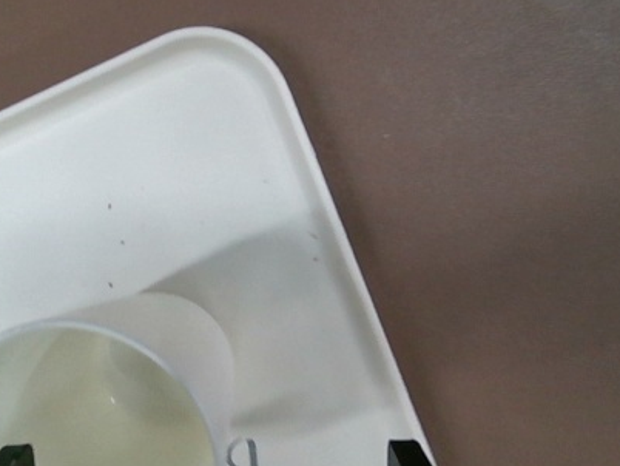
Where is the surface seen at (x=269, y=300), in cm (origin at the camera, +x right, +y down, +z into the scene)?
(-1.6, 2.5, 22.2)

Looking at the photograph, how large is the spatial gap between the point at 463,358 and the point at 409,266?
0.129 ft

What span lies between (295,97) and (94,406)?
13.4cm

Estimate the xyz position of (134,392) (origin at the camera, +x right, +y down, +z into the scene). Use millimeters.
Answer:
(-67, 61, 224)

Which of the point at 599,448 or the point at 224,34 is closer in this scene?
the point at 224,34

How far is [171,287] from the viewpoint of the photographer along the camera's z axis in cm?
22.3

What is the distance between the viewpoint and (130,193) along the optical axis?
0.721 feet

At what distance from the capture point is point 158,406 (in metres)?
0.223

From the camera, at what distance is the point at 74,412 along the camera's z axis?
0.201 m

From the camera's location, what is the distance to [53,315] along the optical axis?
0.227 m

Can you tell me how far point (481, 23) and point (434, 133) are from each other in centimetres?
4.0

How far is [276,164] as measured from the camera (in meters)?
0.216

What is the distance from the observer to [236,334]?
224 millimetres

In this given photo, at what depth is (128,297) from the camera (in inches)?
8.72

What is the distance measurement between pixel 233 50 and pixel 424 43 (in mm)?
67

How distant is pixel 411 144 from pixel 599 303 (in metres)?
0.087

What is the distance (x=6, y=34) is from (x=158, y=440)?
0.164m

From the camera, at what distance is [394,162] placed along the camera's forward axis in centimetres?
21.7

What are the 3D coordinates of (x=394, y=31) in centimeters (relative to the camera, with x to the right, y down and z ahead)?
(2.9, -7.0, 21.2)
